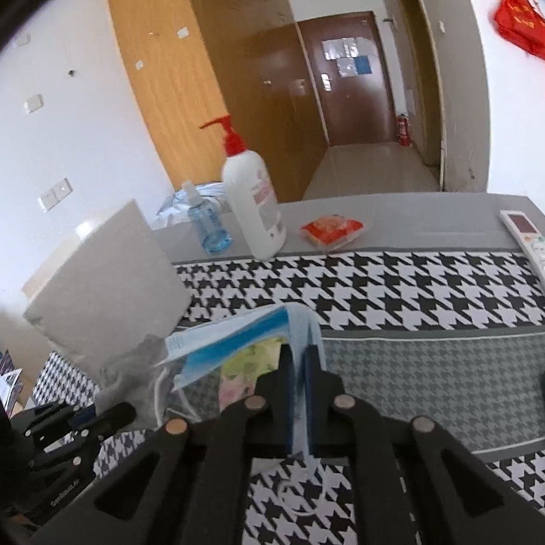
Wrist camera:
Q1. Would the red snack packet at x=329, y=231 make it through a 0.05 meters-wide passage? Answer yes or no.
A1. no

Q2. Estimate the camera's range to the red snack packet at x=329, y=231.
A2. approx. 0.32 meters

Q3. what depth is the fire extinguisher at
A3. approx. 2.69 meters

